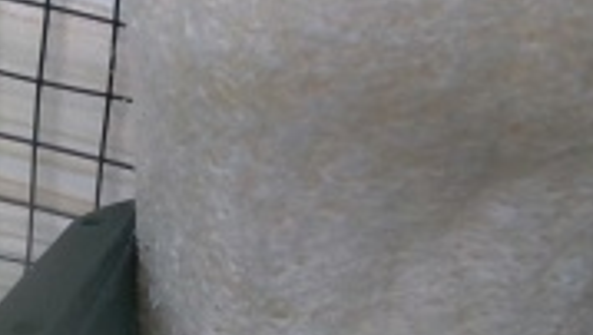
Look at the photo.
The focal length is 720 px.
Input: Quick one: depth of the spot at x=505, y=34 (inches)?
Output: 2.3 in
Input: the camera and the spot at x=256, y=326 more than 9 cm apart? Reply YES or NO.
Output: NO
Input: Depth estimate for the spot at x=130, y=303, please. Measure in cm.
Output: 8.4 cm
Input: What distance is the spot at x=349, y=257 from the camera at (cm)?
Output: 6.5 cm
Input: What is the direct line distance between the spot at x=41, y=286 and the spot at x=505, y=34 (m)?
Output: 0.053 m
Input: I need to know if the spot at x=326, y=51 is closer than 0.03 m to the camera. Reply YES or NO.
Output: NO
